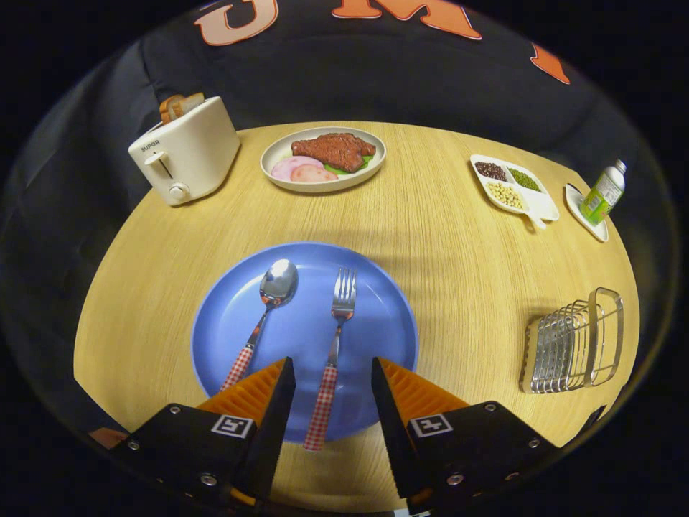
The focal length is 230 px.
Depth reading at the surface at <298, 111>? A rough figure will do.
Answer:
561 mm.
Depth reading at the surface at <232, 421>? A rough figure will do.
Answer:
60 mm.
Depth reading at the surface at <497, 386>? A rough figure will do.
Answer:
160 mm.
Depth reading at the surface at <341, 264>? A rough figure will do.
Answer:
232 mm.
Depth reading at the surface at <398, 178>? A rough figure will do.
Answer:
334 mm.
Depth reading at the surface at <301, 217>? A rough figure will do.
Answer:
296 mm.
I need the actual distance from the surface at <232, 421> to the surface at <301, 217>, not the on-screen one. A rough figure will do.
Answer:
270 mm.
Camera distance of the surface at <273, 344>? A rough figure will do.
Answer:
199 mm.
